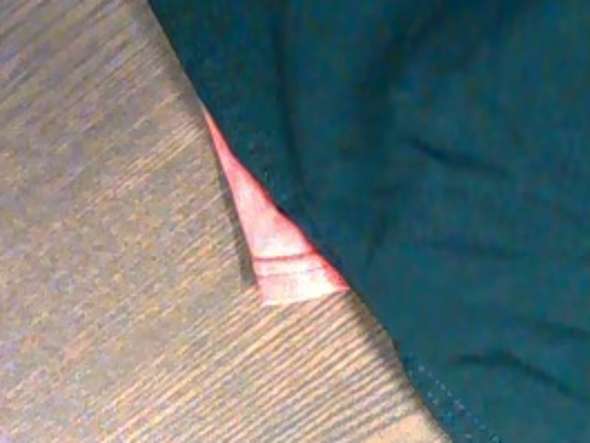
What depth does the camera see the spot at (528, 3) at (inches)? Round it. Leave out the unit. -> 9
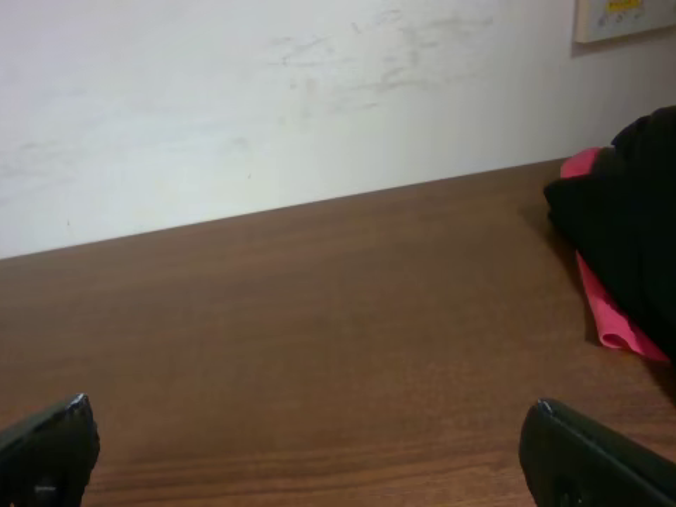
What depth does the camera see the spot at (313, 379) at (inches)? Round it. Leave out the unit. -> 13
